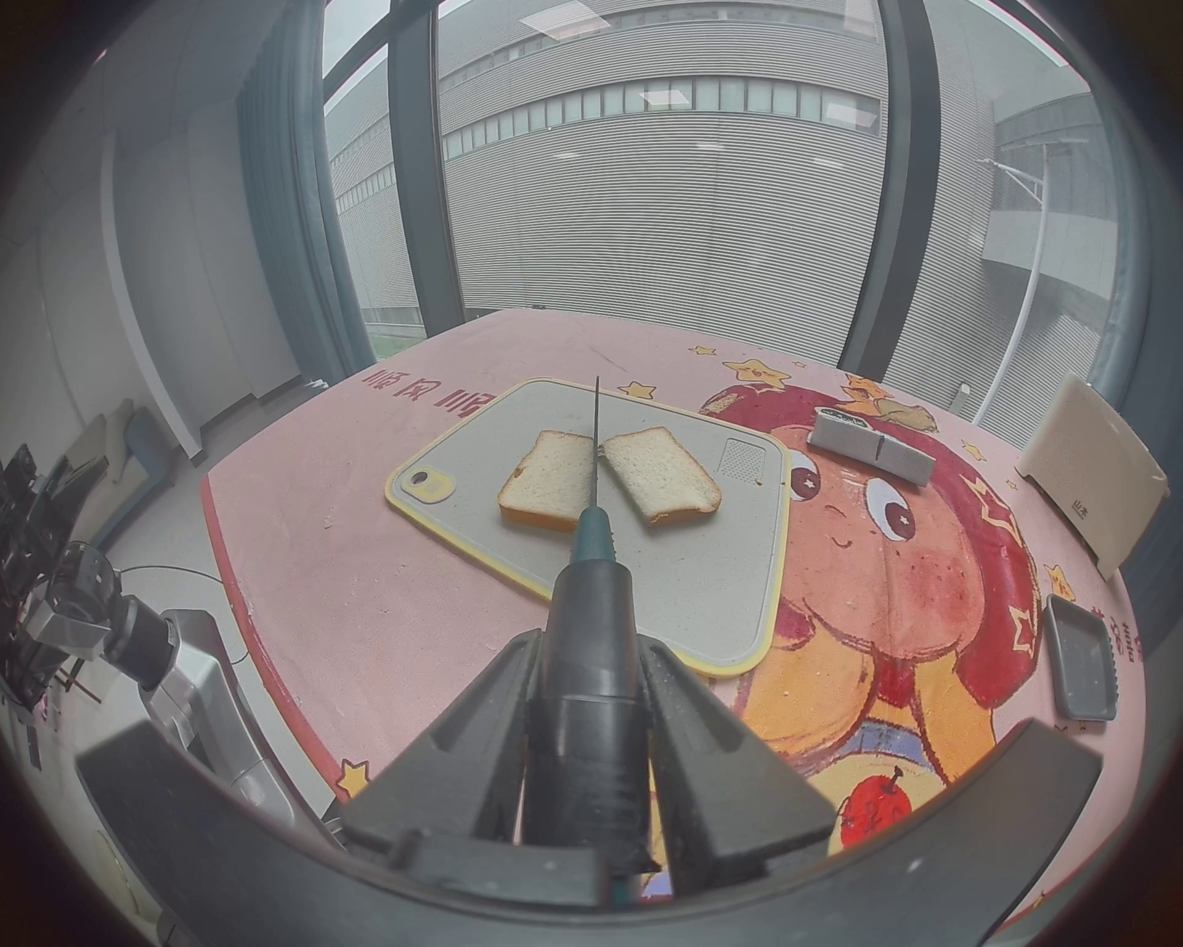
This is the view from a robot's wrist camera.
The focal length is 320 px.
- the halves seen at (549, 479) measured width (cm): 4.9
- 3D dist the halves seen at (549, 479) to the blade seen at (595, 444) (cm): 4.1
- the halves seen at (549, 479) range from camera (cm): 19.2
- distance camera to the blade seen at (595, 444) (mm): 211
